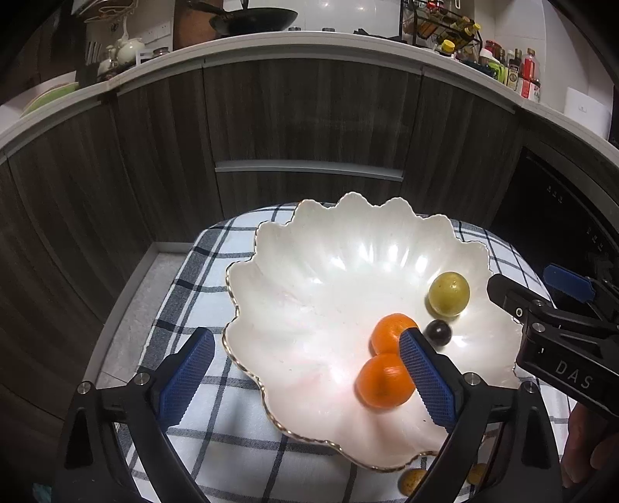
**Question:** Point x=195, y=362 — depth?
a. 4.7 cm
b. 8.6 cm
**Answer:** b

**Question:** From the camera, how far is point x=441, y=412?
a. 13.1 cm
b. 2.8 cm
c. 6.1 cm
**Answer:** c

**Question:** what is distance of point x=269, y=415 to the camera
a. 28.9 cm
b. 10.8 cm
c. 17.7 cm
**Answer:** b

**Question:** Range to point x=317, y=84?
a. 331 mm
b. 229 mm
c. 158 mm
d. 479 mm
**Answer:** d

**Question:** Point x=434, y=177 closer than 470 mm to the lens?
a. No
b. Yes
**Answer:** a

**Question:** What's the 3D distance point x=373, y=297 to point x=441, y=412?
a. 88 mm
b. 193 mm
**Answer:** b

